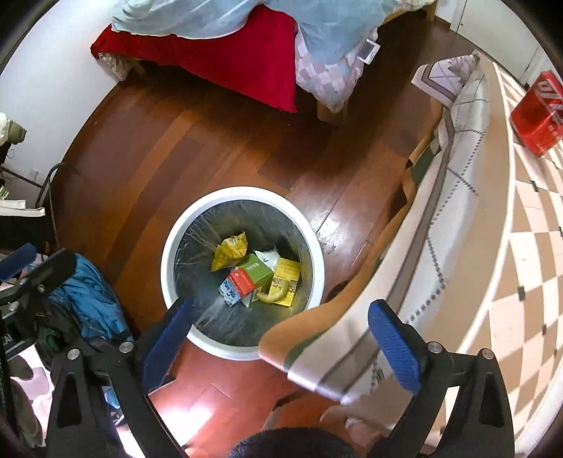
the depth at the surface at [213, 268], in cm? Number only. 42.9
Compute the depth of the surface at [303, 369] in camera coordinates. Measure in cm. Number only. 13.5
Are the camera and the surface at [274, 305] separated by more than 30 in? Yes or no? No.
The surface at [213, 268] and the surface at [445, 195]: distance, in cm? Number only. 41.1
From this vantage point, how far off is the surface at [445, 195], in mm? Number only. 154
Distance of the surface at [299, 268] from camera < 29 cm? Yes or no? No.
